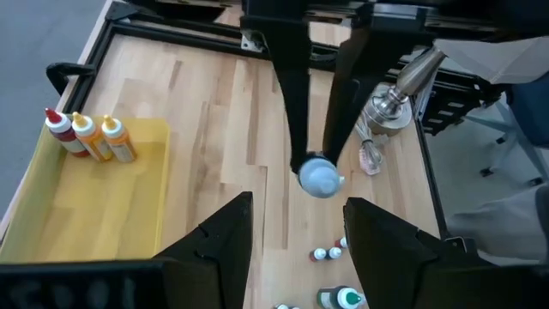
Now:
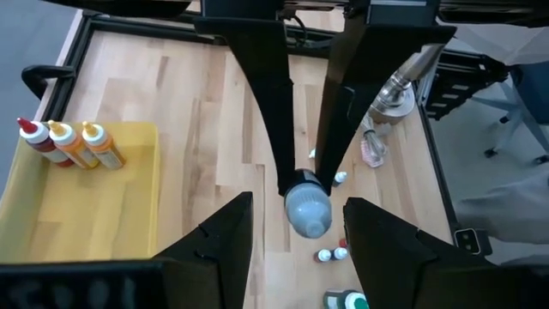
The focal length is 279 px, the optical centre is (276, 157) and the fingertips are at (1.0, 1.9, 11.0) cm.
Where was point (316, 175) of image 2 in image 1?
[324, 155]
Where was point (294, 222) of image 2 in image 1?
[308, 187]
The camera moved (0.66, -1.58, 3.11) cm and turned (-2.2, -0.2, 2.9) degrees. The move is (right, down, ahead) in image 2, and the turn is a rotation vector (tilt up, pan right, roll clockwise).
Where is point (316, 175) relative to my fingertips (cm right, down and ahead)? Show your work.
In image 1: (324, 155)
Lens distortion: small
Without the rotation = (324, 155) rotated by (2.2, 0.2, -2.9) degrees = (325, 142)
Disparity in y = 142 − 175 = -33 px
Pixels from centre = 142 − 157 = -15 px
Depth = (focal length × move down − pixels from centre × move ahead) ÷ disparity = (279 × (-1.58) − (-15) × 3.11) ÷ (-33) = (-440.82 − (-46.65)) ÷ (-33) = -394.17 ÷ (-33) = 11.9 cm
Right of the camera = (x − centre x) × depth ÷ focal length = (316 − 276) × 11.9 ÷ 279 = 1.7 cm
Down from the camera = (y − centre y) × depth ÷ focal length = (175 − 157) × 11.9 ÷ 279 = 0.8 cm
Offset = (right, down, depth) − fingertips = (1.7, 0.8, 11.9) − (1.0, 1.9, 11.0) = (0.7, -1.1, 0.9) cm
Would the fingertips close on that exact spot? maybe
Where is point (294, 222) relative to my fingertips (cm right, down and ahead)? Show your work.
In image 1: (308, 187)
Lens distortion: small
Without the rotation = (308, 187) rotated by (2.2, 0.2, -2.9) degrees = (310, 175)
Disparity in y = 175 − 222 = -47 px
Pixels from centre = 175 − 157 = 18 px
Depth = (focal length × move down − pixels from centre × move ahead) ÷ disparity = (279 × (-1.58) − 18 × 3.11) ÷ (-47) = (-440.82 − 55.98) ÷ (-47) = -496.8 ÷ (-47) = 10.6 cm
Right of the camera = (x − centre x) × depth ÷ focal length = (294 − 276) × 10.6 ÷ 279 = 0.7 cm
Down from the camera = (y − centre y) × depth ÷ focal length = (222 − 157) × 10.6 ÷ 279 = 2.5 cm
Offset = (right, down, depth) − fingertips = (0.7, 2.5, 10.6) − (1.0, 1.9, 11.0) = (-0.3, 0.6, -0.4) cm
Would the fingertips close on that exact spot? yes
